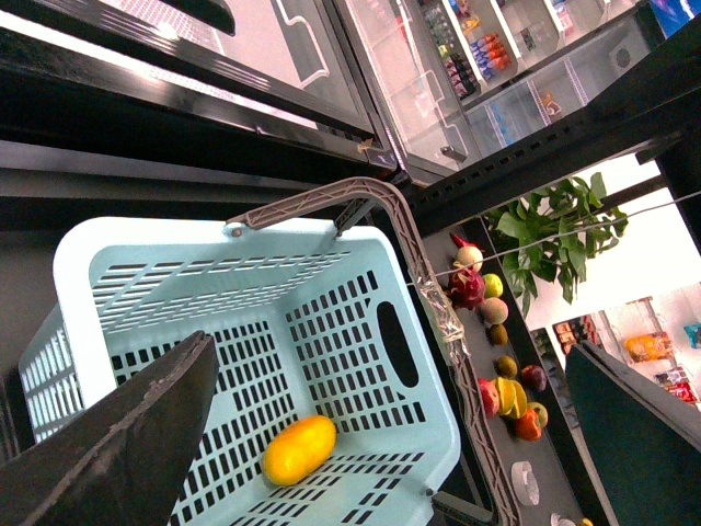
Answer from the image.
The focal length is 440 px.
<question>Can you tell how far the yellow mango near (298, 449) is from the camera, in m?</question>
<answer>Estimated at 0.488 m.</answer>
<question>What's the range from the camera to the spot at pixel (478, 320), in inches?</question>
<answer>53.2 in.</answer>
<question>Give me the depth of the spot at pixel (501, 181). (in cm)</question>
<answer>Around 72.8 cm.</answer>
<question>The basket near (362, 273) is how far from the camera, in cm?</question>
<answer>54.5 cm.</answer>
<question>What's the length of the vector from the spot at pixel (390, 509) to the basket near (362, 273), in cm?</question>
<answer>It comes to 26.1 cm.</answer>
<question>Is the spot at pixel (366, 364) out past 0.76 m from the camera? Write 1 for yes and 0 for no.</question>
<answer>0</answer>
